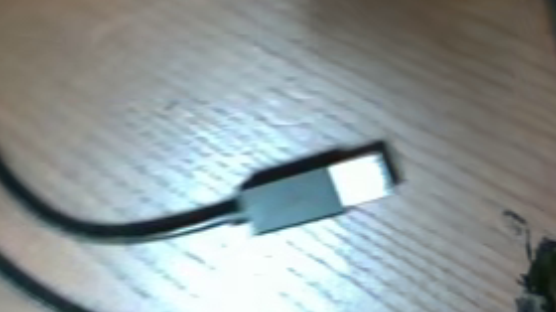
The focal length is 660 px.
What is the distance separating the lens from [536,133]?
163 millimetres

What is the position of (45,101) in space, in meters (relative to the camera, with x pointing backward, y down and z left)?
(-0.199, -0.017, 0.074)

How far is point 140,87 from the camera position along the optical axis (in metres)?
0.188

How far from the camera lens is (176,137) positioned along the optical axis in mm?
190

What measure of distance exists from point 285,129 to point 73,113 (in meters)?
0.068

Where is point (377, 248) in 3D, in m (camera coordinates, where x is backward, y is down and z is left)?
(-0.181, 0.024, -0.025)

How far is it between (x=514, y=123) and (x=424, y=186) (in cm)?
2.6

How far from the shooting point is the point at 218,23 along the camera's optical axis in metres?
0.177

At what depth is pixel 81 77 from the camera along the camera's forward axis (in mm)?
193

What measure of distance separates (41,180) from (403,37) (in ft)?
0.399

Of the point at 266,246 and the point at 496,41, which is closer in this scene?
the point at 496,41

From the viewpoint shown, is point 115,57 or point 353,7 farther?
point 115,57

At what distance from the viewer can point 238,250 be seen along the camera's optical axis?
19.3 cm

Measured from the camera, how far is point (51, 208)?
20.9 cm

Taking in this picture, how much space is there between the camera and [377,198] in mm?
177

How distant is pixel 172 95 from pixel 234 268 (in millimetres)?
53

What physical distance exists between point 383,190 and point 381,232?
12 millimetres

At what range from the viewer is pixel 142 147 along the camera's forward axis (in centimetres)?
19.3

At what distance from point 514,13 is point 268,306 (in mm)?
103

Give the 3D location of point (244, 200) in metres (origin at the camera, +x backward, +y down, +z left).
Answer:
(-0.188, 0.012, 0.010)

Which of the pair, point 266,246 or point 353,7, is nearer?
point 353,7
